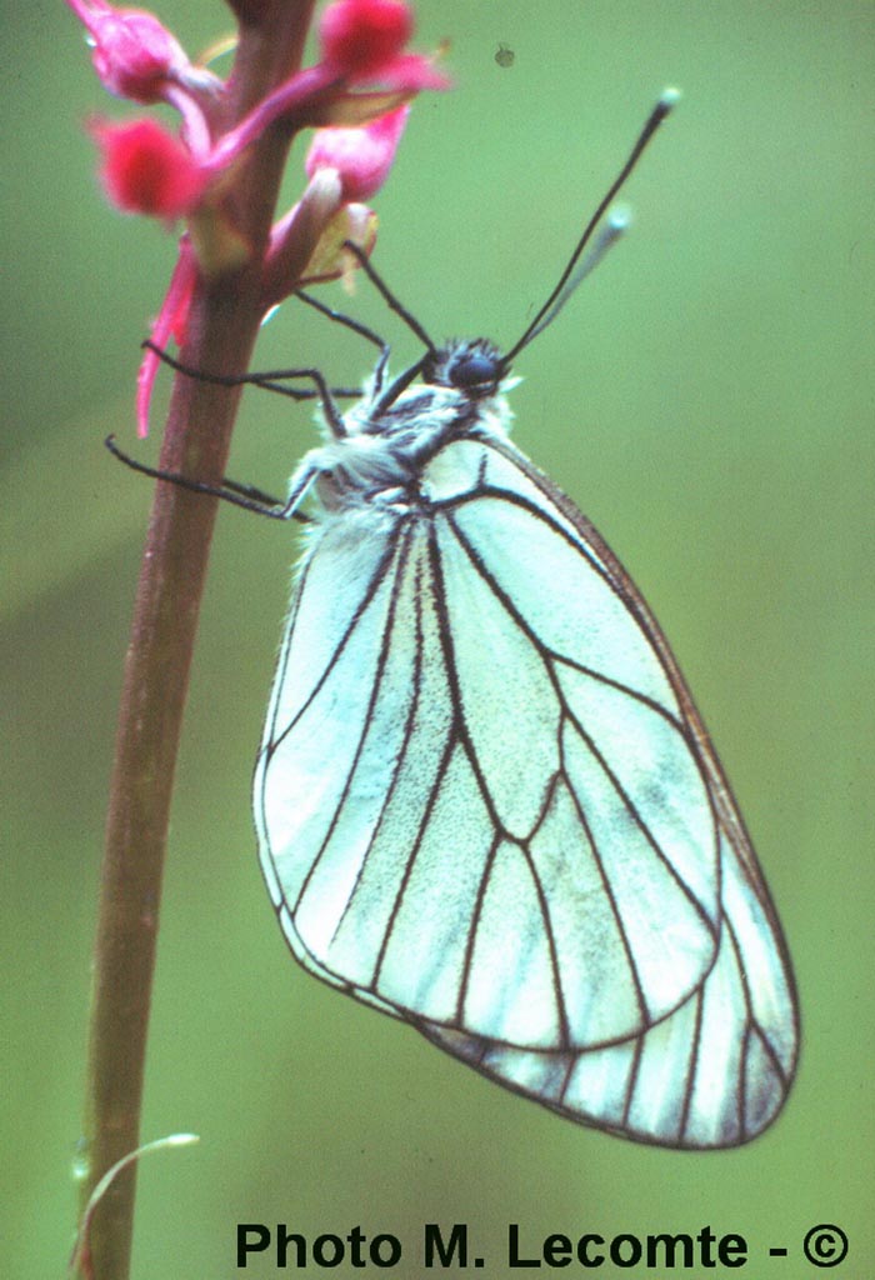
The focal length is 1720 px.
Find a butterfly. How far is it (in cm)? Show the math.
Position in the image: (511, 766)
Edge pixels: (359, 253), (658, 1143)
Size in the image = sqrt((658 - 359)**2 + (1143 - 253)**2) = 939 px
Actual size ~ 4.2 cm
Distance from the camera = focal length * actual size / size in the image = 1720 * 4.2 / 939 = 7.7 cm
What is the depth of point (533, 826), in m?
0.078
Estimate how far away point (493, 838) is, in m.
0.078
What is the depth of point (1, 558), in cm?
9.0
